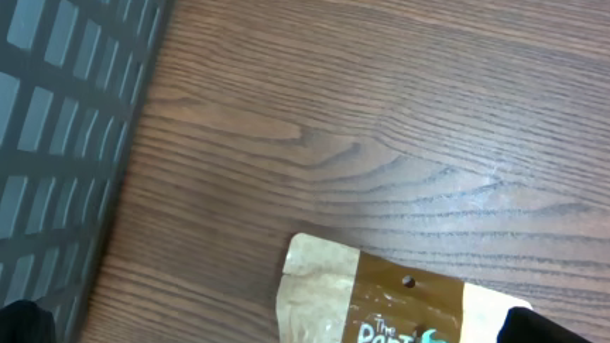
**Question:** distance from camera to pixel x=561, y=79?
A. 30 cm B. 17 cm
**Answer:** A

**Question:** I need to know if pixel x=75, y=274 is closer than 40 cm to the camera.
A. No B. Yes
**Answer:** B

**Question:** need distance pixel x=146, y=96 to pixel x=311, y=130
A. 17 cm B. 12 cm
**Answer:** B

